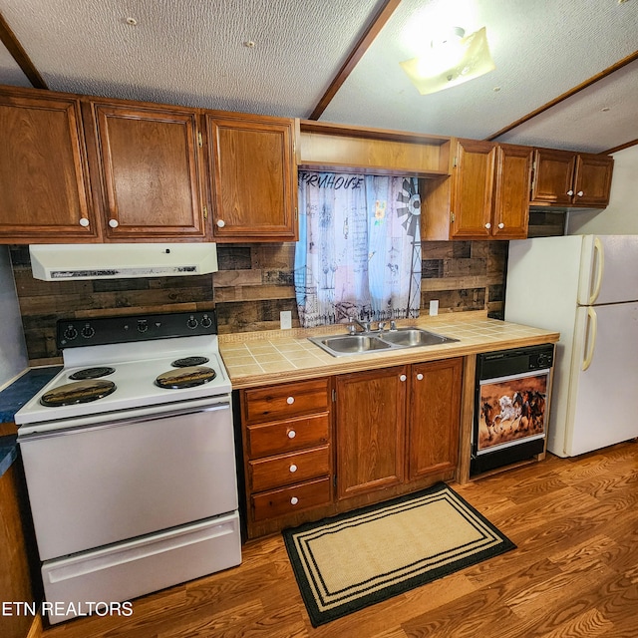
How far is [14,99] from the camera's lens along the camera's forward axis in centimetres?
147

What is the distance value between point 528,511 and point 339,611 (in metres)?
1.30

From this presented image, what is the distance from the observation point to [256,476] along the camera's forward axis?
1.84 metres

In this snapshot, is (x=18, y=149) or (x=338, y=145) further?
(x=338, y=145)

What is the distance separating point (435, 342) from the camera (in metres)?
2.39

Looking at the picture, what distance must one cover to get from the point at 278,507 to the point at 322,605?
1.59 ft

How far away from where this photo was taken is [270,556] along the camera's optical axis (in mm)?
1832

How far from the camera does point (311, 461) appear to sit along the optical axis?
1942 millimetres

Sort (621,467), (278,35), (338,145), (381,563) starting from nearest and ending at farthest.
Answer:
1. (278,35)
2. (381,563)
3. (338,145)
4. (621,467)

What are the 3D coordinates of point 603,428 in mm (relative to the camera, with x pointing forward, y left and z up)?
(2635, -2110, -809)

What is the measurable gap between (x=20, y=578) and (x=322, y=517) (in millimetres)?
1382

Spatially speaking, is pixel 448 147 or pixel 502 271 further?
pixel 502 271

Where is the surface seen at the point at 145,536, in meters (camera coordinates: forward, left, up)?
(1.60, 0.78, -0.98)

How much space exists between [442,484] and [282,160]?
2249 mm

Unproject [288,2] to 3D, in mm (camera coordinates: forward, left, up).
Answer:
(1327, 114, 1182)

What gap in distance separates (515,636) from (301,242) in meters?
2.17

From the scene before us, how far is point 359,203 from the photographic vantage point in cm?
240

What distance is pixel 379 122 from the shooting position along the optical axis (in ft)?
7.23

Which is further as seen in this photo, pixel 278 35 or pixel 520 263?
pixel 520 263

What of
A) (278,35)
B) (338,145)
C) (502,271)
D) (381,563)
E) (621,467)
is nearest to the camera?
(278,35)

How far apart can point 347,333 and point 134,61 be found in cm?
186

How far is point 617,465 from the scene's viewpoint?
8.32ft

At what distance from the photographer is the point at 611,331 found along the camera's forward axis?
2.49 metres
